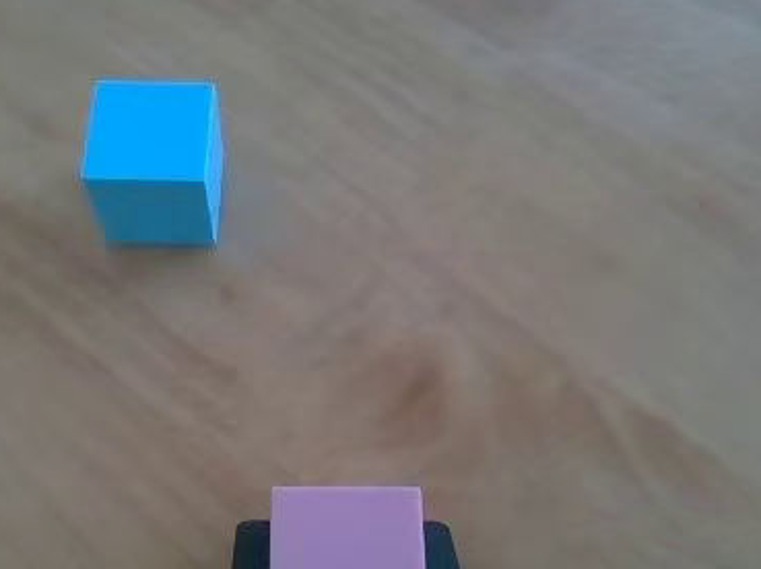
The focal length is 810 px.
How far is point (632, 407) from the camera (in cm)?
19.9
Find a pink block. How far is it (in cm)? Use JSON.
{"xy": [347, 543], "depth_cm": 15.4}
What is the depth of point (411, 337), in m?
0.207
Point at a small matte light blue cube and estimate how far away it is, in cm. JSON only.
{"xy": [153, 153], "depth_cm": 19.4}
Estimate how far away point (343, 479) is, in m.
0.192
